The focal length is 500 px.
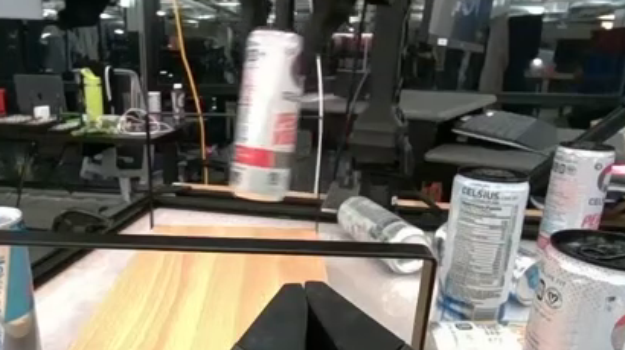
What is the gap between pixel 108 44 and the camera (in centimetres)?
345.4

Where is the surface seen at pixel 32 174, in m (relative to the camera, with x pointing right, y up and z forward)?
(-2.032, 0.013, 3.373)

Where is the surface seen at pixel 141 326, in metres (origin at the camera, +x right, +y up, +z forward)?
(-0.129, -0.114, 0.352)

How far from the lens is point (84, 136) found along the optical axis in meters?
2.06

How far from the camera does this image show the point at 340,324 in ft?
0.27

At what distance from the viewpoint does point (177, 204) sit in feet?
2.67

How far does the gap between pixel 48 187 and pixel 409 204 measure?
328.0 cm

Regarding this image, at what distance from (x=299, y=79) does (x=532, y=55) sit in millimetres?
3215

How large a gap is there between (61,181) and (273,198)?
3411 mm

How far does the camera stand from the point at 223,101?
357.8cm

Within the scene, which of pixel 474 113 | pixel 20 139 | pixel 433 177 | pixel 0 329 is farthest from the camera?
pixel 20 139

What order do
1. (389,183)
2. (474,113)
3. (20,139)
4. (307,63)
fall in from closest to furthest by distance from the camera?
(307,63), (389,183), (474,113), (20,139)

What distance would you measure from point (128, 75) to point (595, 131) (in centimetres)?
239.8

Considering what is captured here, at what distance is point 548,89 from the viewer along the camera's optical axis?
333.3cm

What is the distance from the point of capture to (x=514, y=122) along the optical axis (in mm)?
1217

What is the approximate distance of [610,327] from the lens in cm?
23.8

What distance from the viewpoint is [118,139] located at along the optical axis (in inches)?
80.80

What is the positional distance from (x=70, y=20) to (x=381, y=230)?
3.54 m

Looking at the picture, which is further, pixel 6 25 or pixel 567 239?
pixel 6 25

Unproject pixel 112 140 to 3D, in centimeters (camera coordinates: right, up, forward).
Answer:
(-86.5, 15.0, 205.7)

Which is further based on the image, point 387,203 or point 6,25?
point 6,25

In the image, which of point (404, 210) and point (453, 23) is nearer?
point (404, 210)

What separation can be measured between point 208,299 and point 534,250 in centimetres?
47.8
